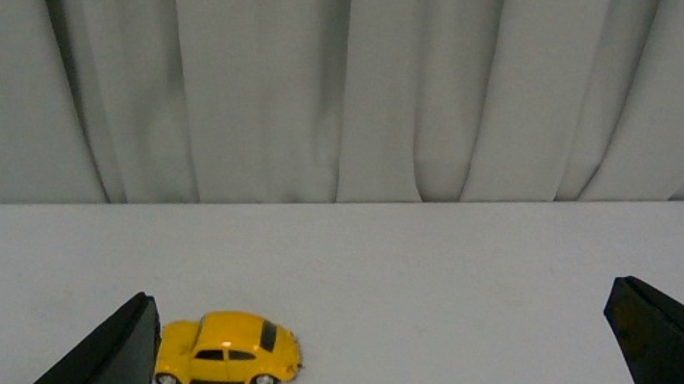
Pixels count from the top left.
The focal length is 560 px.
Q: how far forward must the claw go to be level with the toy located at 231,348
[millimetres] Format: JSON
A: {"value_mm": 173}
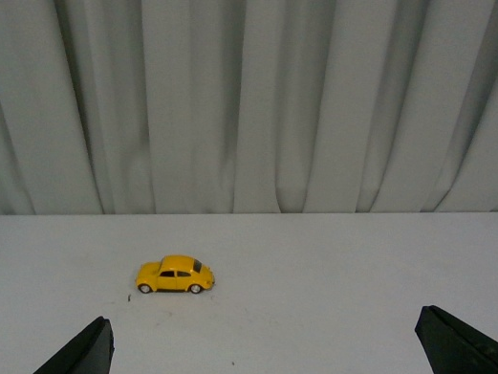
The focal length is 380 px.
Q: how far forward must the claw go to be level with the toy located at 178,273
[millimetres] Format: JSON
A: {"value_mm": 319}
